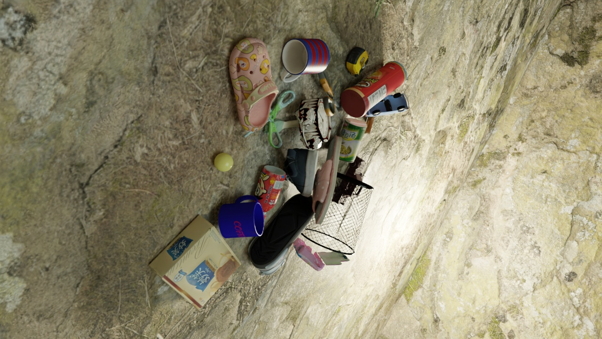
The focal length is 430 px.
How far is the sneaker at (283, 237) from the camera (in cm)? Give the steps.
Edges: (311, 198), (254, 266)
Real size parallel to the image plane ≈ 25.7 cm
Apparent size = √((311 − 254)² + (266 − 198)²) = 89 px
Distance = focal length × real size / apparent size = 430 × 25.7 / 89 = 124.2 cm
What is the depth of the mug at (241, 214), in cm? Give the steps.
Edges: (218, 216), (264, 216)
Real size parallel to the image plane ≈ 10.8 cm
Apparent size = 264 − 218 = 46 px
Distance = focal length × real size / apparent size = 430 × 10.8 / 46 = 101.0 cm
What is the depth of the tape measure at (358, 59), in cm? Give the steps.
Edges: (363, 48), (348, 72)
Real size parallel to the image plane ≈ 7.3 cm
Apparent size = √((363 − 348)² + (72 − 48)²) = 28 px
Distance = focal length × real size / apparent size = 430 × 7.3 / 28 = 112.1 cm
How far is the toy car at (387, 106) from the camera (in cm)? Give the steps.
Edges: (365, 115), (408, 105)
Real size parallel to the image plane ≈ 13.4 cm
Apparent size = √((408 − 365)² + (115 − 105)²) = 44 px
Distance = focal length × real size / apparent size = 430 × 13.4 / 44 = 131.0 cm
